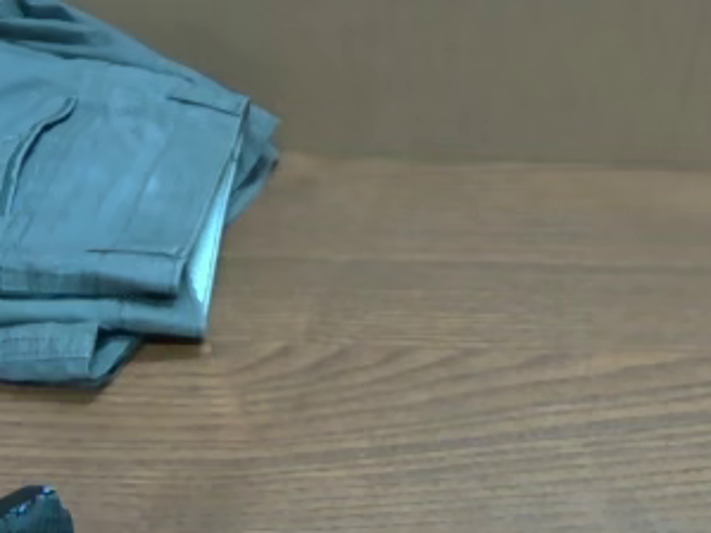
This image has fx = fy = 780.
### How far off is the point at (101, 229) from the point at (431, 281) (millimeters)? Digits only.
181

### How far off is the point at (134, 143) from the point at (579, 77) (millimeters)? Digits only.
319

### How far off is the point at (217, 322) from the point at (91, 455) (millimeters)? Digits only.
104

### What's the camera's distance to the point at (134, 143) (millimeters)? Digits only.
471

